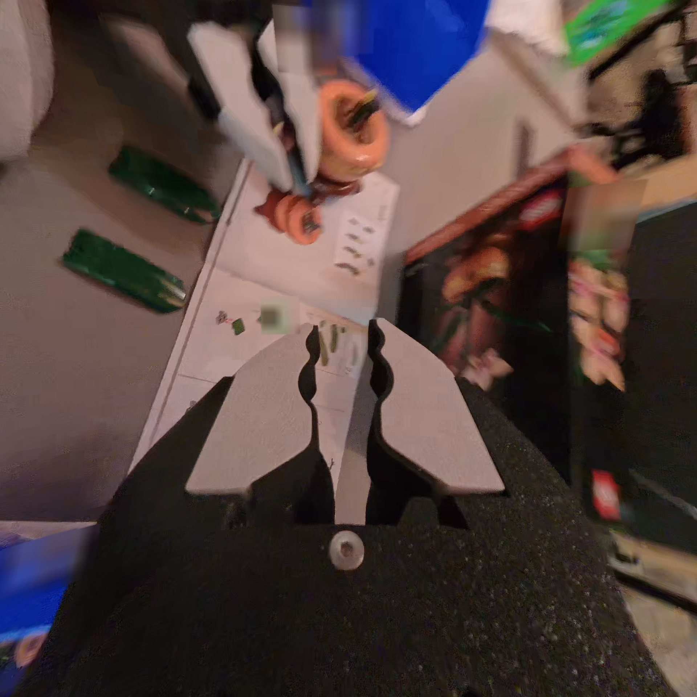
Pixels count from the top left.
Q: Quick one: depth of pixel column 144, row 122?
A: 0.251 metres.
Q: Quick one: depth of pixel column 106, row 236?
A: 0.229 metres.
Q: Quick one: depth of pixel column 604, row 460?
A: 0.179 metres.
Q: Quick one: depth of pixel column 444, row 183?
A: 0.427 metres.
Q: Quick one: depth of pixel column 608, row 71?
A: 2.377 metres.
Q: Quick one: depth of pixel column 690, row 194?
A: 0.250 metres.
